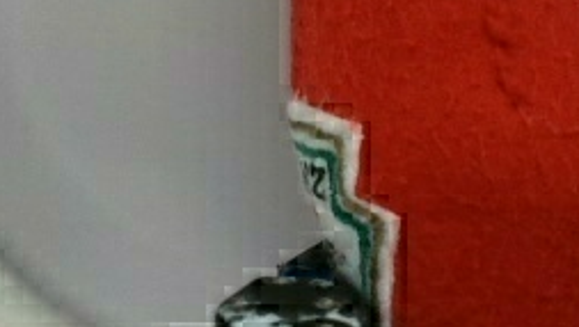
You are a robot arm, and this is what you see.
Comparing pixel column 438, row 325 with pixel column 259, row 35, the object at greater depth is pixel column 259, row 35.
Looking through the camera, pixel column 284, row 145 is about twenty-one centimetres away.
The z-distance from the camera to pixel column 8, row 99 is twenty-one centimetres.
